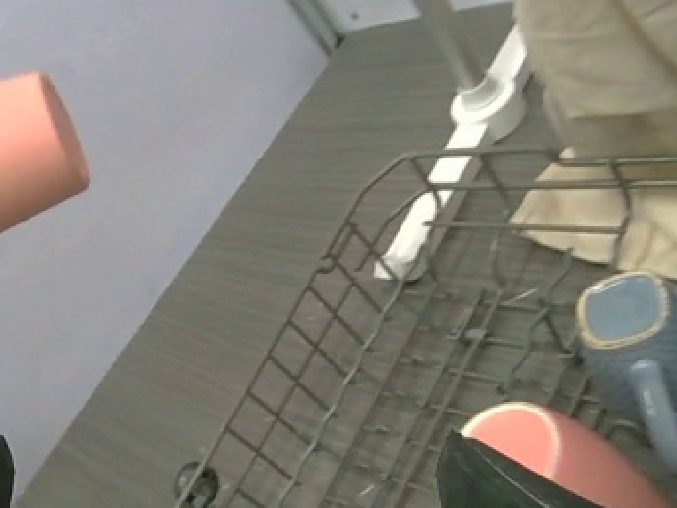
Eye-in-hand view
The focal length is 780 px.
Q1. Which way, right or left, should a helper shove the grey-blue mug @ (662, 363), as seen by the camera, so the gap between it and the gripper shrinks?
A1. left

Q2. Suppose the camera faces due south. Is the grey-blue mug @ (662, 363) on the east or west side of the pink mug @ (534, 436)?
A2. west

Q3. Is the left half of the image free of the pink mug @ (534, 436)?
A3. yes

